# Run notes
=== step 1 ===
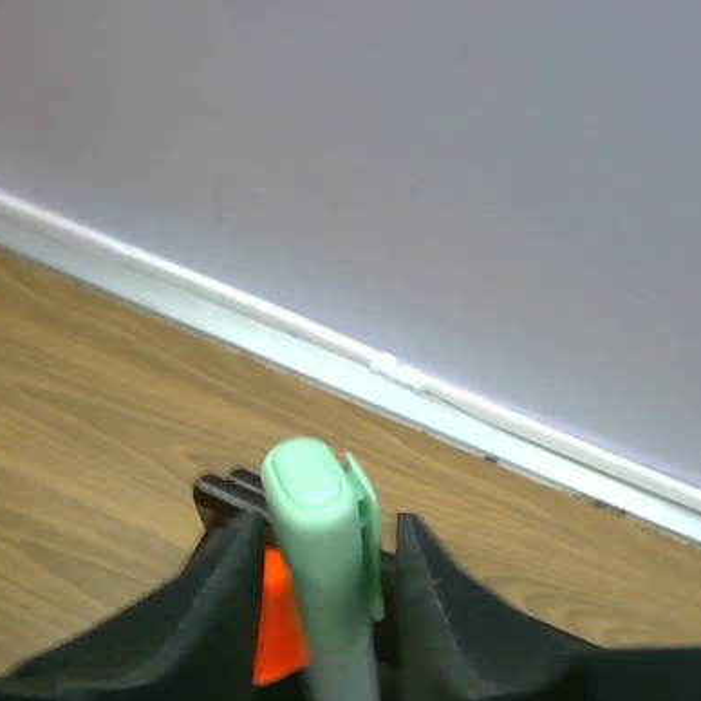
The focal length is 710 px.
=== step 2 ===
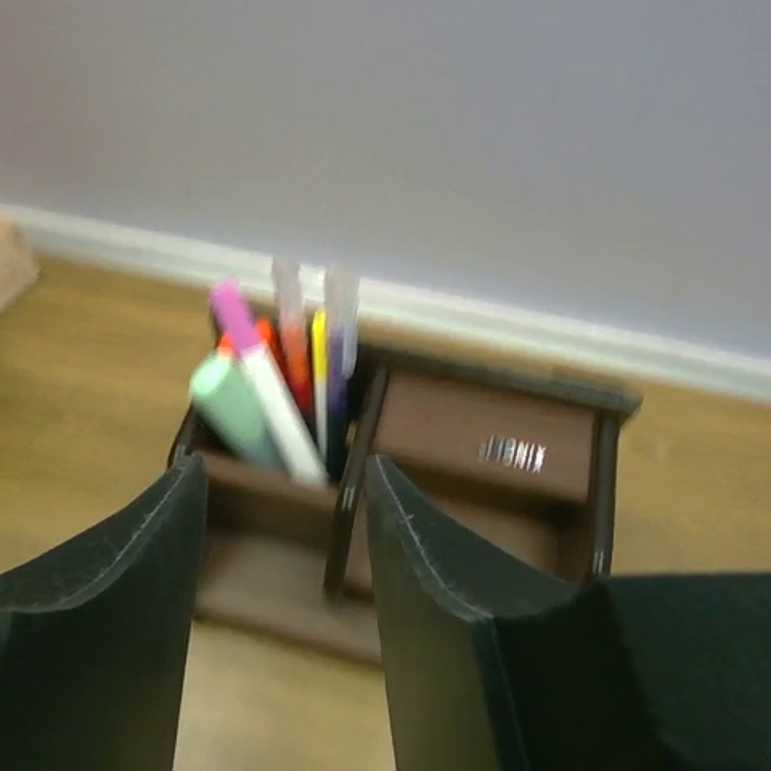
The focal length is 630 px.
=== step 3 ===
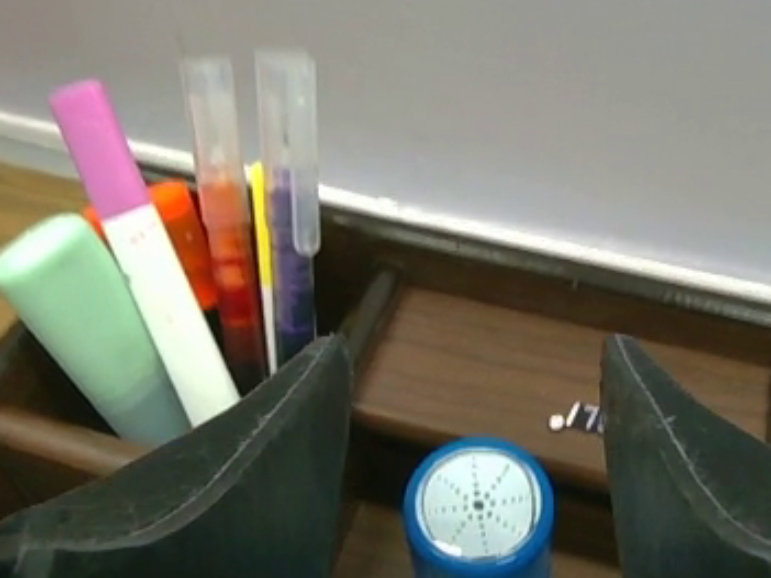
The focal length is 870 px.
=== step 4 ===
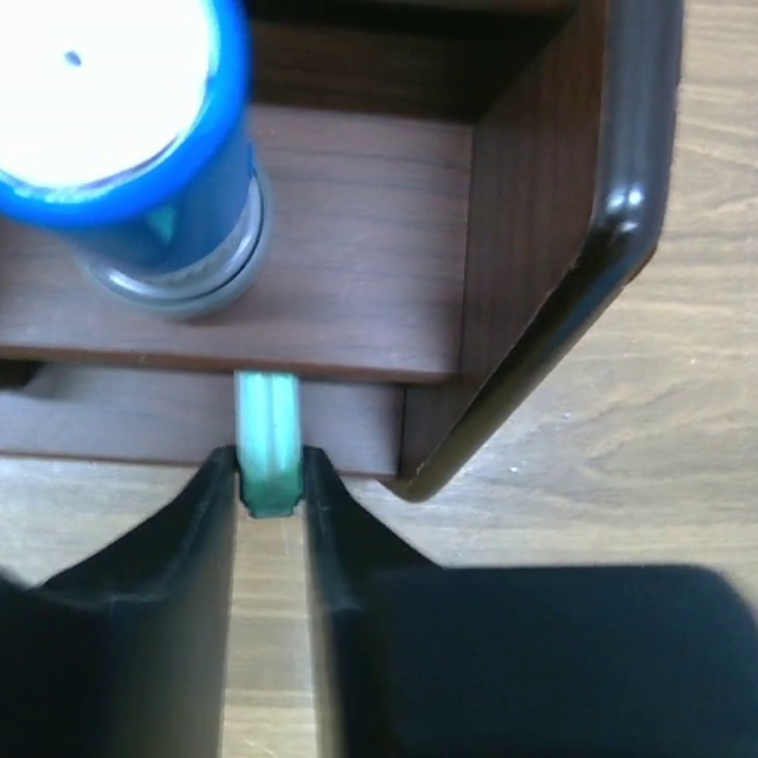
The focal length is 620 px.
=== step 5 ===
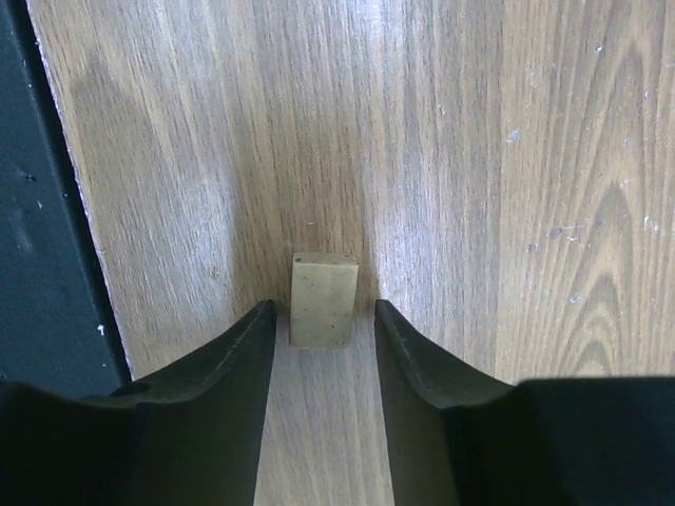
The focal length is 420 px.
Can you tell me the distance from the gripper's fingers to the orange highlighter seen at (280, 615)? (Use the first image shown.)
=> 0.020 m
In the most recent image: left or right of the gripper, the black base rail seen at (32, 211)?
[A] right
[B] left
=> B
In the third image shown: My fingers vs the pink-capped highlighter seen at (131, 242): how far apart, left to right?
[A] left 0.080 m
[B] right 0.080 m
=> A
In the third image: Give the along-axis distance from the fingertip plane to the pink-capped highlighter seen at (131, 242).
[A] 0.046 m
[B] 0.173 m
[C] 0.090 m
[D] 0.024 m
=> A
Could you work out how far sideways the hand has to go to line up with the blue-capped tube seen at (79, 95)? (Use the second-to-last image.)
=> left 0.012 m
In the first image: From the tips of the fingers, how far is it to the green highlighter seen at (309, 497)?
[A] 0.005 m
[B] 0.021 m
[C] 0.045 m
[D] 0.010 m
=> B
